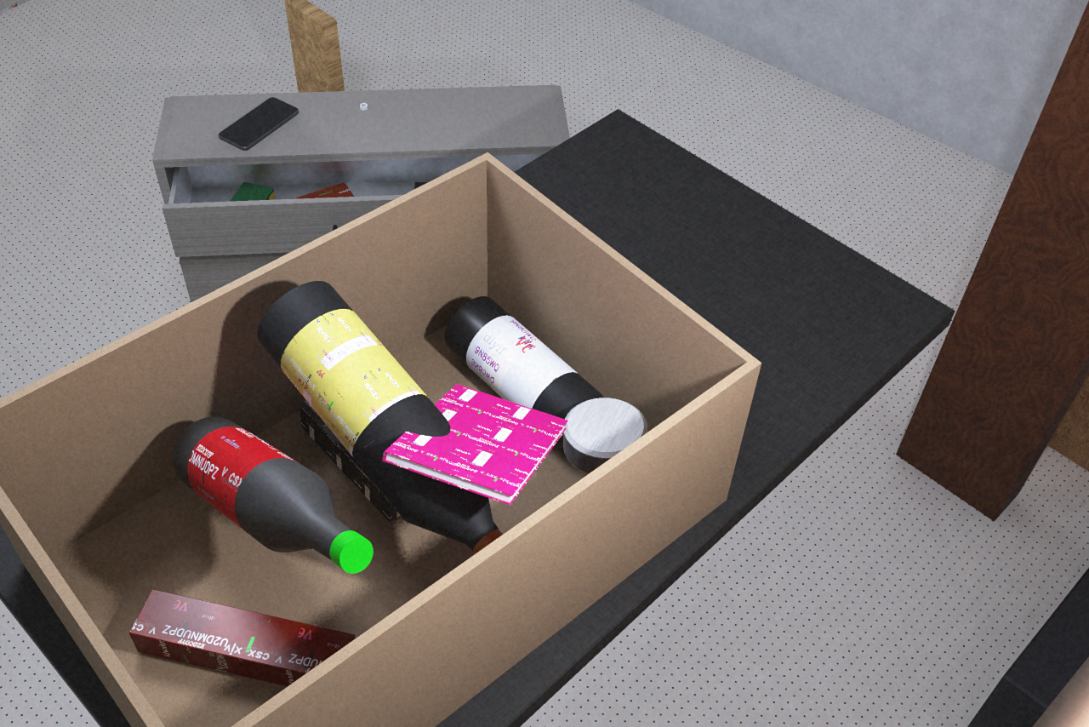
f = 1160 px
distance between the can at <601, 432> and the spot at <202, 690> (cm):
44.9
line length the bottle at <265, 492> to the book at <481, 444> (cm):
19.0
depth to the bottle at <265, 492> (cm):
98.5
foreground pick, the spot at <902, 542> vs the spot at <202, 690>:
spot at <202, 690>
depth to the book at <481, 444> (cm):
102.8
